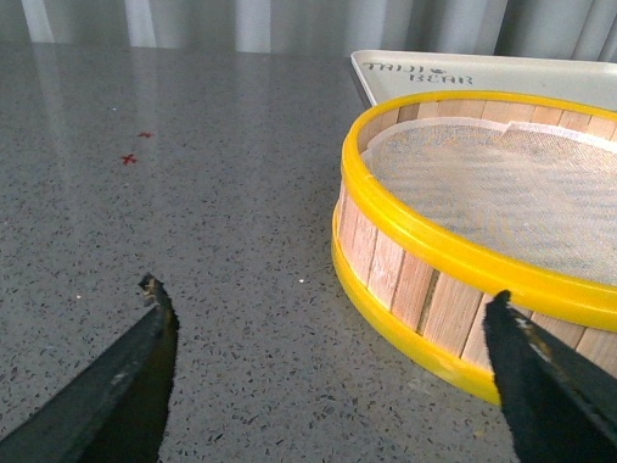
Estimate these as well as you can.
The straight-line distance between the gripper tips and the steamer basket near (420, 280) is 112 mm.
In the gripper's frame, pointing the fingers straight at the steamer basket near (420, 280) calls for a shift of 48 mm to the right and 56 mm down.
